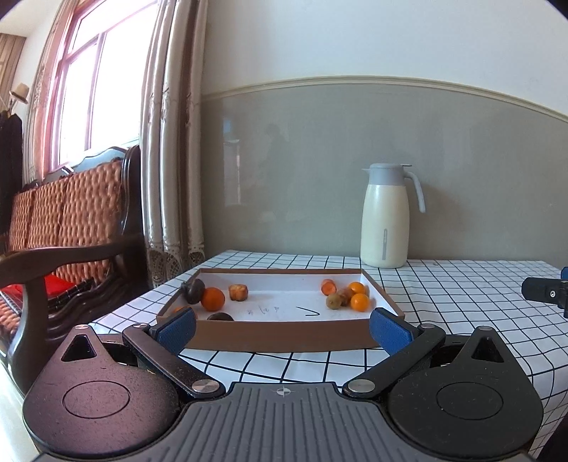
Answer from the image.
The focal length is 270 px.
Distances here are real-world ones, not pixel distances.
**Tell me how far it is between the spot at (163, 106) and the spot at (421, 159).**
0.84 metres.

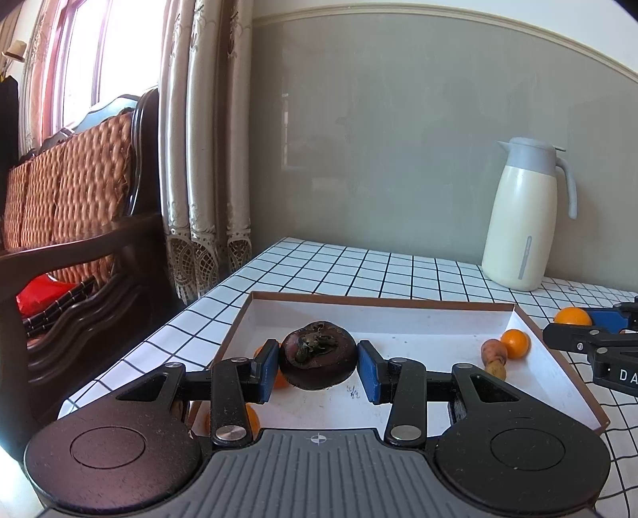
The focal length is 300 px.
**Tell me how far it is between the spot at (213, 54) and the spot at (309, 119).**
0.27 metres.

